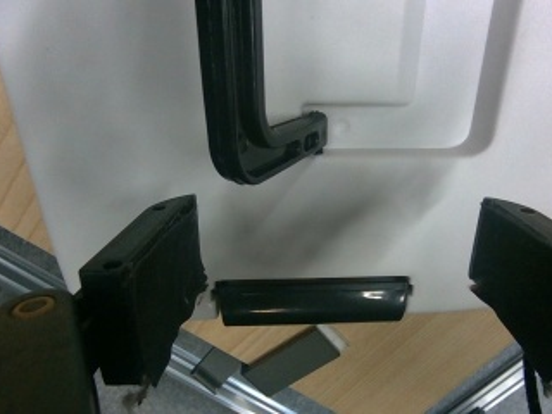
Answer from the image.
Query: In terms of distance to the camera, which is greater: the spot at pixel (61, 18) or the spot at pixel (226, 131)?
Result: spot at pixel (61, 18)
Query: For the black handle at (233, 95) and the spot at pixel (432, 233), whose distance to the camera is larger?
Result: spot at pixel (432, 233)
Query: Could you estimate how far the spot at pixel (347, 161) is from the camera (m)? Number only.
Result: 0.115
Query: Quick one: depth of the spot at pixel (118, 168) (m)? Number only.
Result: 0.117
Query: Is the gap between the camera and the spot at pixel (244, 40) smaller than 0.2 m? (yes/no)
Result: yes
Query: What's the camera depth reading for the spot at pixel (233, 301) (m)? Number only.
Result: 0.132
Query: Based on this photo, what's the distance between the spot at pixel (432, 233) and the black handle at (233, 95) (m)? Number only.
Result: 0.087
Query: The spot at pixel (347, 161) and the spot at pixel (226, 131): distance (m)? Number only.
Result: 0.055
